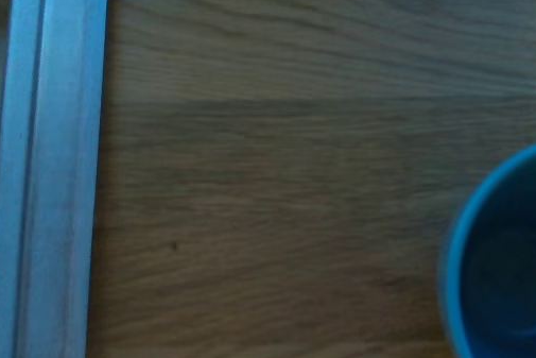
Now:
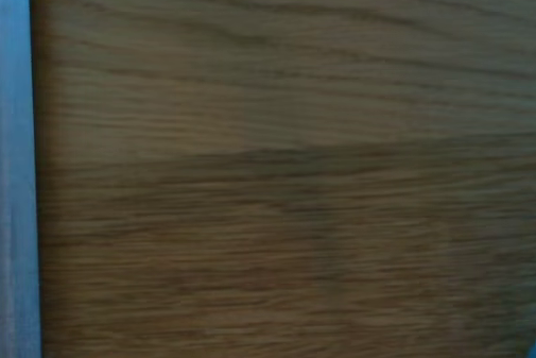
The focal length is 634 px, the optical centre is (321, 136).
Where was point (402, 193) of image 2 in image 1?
[318, 129]
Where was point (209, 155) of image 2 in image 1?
[204, 99]
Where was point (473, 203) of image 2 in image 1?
[360, 137]
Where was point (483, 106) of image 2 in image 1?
[369, 80]
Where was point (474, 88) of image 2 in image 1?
[365, 70]
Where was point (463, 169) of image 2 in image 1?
[355, 116]
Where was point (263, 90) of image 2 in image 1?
[239, 64]
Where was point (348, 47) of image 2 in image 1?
[291, 41]
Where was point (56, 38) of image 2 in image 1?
[120, 27]
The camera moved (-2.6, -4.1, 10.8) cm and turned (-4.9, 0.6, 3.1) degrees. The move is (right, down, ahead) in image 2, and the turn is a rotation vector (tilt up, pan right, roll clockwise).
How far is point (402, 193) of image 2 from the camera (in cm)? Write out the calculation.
Match in image 1: (318, 129)
Lens distortion: small
With the camera's turn undone = (318, 129) rotated by (4.9, -0.6, -3.1) degrees = (309, 75)
Disparity in y = 75 - 193 = -118 px
Pixels from centre = 75 - 136 = -61 px
Depth = (focal length × move down - pixels from centre × move ahead) / disparity = (634 × (-4.1) - (-61) × 10.8) / (-118) = (-2599.4 - (-658.8)) / (-118) = -1940.6 / (-118) = 16.4 cm
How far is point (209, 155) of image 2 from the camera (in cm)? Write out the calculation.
Match in image 1: (204, 99)
Lens distortion: small
With the camera's turn undone = (204, 99) rotated by (4.9, -0.6, -3.1) degrees = (193, 51)
Disparity in y = 51 - 155 = -104 px
Pixels from centre = 51 - 136 = -85 px
Depth = (focal length × move down - pixels from centre × move ahead) / disparity = (634 × (-4.1) - (-85) × 10.8) / (-104) = (-2599.4 - (-918)) / (-104) = -1681.4 / (-104) = 16.2 cm
